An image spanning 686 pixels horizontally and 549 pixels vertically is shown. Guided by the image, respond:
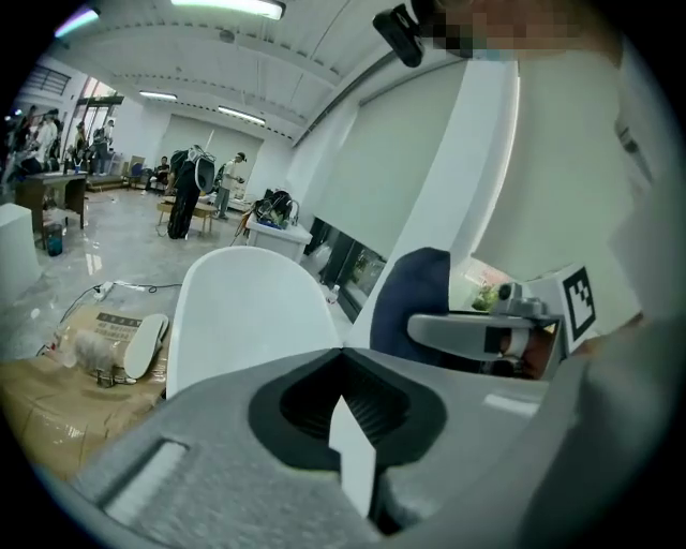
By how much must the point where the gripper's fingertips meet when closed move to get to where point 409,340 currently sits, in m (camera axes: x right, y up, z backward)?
(0.047, -0.004, -0.015)

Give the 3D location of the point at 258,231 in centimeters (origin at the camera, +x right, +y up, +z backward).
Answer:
(-63.5, 30.8, -109.2)

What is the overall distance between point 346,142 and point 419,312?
2.157m

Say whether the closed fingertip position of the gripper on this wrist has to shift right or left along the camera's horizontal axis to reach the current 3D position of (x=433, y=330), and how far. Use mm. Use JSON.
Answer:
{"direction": "right", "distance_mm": 62}

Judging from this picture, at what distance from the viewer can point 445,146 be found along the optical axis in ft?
1.508

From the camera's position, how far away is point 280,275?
1.011m

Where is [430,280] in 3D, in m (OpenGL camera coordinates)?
(0.075, -0.007, -0.131)

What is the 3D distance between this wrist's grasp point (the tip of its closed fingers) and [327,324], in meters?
0.724

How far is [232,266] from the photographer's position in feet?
2.724

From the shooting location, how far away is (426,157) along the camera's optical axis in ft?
2.356

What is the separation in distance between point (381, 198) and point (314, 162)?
1412mm

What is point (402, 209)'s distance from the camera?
0.810m

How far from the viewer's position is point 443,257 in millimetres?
137

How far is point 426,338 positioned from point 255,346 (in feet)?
3.506

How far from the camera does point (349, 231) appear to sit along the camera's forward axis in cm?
118.4

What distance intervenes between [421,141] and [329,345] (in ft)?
4.125

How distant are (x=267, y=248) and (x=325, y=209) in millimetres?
760

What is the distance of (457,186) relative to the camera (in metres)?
0.423

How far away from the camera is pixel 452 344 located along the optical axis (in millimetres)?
104

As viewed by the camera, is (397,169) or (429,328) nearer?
(429,328)

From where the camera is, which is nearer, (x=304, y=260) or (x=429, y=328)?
(x=429, y=328)

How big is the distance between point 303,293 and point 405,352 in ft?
3.006

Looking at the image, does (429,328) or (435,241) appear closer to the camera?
(429,328)

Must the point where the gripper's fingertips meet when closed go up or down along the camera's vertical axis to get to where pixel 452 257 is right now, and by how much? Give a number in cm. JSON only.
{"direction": "up", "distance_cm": 10.0}

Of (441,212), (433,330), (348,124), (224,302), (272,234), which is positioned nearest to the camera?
(433,330)

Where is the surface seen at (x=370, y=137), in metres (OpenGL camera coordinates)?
(0.232, 1.226, -1.204)

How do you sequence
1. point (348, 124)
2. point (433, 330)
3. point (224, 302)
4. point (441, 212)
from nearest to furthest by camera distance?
1. point (433, 330)
2. point (441, 212)
3. point (224, 302)
4. point (348, 124)
